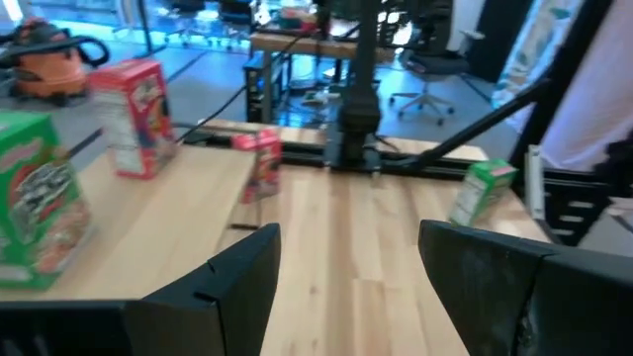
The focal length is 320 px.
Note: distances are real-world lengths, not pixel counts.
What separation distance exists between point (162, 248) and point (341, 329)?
0.792ft

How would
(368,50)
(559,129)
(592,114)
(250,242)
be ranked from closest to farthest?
1. (250,242)
2. (368,50)
3. (592,114)
4. (559,129)

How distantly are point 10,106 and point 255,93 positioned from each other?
2.086 metres

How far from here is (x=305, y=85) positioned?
3.417m

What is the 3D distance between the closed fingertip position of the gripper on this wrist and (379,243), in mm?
450

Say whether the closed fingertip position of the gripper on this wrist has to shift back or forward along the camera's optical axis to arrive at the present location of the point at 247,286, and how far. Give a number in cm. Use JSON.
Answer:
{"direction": "back", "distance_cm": 3.7}

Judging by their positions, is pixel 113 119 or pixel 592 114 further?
pixel 592 114

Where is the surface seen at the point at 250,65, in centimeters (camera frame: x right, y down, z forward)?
(-54.5, -91.2, 252.6)

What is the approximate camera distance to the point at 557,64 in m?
0.600

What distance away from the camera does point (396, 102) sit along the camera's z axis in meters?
3.760

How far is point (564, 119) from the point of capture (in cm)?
302.7

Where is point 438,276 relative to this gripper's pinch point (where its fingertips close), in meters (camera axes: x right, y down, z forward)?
(0.024, 0.009, -0.017)

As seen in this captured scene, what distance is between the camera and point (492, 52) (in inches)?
168.94

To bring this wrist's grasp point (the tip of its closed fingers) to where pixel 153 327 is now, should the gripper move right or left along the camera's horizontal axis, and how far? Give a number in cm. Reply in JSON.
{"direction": "left", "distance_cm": 3.1}

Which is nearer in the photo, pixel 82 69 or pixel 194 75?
pixel 82 69

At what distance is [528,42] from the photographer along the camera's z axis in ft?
12.079

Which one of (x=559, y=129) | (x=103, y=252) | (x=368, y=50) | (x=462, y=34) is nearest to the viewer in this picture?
(x=103, y=252)

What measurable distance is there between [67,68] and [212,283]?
353.1cm

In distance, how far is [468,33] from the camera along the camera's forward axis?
3.412 metres

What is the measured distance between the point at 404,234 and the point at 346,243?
0.110 meters

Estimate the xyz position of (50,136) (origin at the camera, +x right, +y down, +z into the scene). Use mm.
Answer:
(-207, -34, 243)

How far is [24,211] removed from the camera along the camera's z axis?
22.3cm

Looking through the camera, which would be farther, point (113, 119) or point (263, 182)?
point (263, 182)

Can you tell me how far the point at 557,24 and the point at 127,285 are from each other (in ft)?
14.843

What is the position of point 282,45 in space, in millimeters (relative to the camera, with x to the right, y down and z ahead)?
(-220, -799, 1888)

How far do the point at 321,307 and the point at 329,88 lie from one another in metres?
3.085

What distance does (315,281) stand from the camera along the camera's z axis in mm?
464
